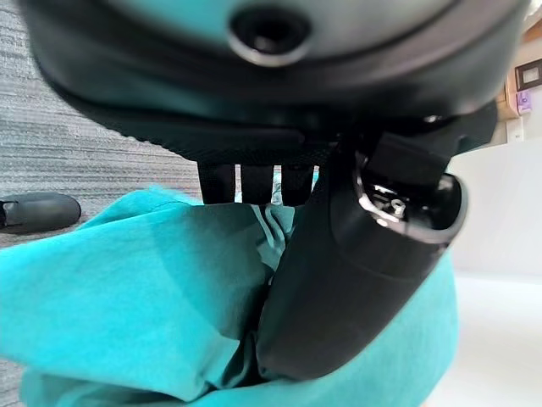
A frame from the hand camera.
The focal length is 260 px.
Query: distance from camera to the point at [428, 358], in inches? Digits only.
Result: 4.4
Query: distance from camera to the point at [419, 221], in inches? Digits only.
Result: 2.5
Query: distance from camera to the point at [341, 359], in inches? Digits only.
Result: 3.5
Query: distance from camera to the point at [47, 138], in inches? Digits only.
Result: 18.4
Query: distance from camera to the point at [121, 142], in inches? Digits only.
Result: 21.0
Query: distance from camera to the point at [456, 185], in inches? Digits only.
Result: 2.8
